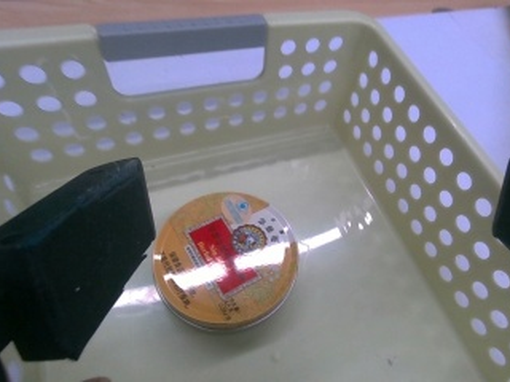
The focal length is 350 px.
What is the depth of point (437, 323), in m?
0.20
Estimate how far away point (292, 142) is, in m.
0.24
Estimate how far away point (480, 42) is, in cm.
36.7
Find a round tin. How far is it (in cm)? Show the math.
Location: (225, 249)
Edge pixels: (153, 261), (297, 261)
Span in the image = 297 - 153 = 144 px
True span: about 6.8 cm
Depth = focal length * true span / span in the image = 350 * 6.8 / 144 = 16.5 cm
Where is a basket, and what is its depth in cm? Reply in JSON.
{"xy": [327, 134], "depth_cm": 25.5}
